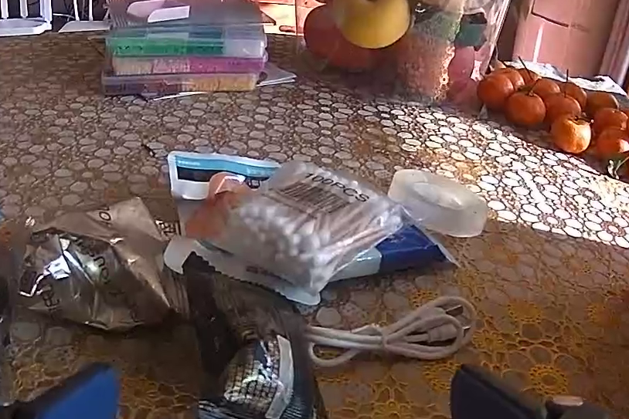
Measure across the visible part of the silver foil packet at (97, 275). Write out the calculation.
True size ≈ 5.1 cm
Edges: (83, 211), (109, 331)
Size in the image = √((109 - 83)² + (331 - 211)²) = 123 px
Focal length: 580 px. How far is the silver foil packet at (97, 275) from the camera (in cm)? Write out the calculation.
Depth = focal length × true size / size in the image = 580 × 5.1 / 123 = 24.0 cm
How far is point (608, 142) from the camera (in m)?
0.417
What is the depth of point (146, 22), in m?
0.448
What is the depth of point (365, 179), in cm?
36.0
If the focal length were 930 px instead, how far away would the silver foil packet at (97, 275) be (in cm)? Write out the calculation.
Depth = focal length × true size / size in the image = 930 × 5.1 / 123 = 38.6 cm
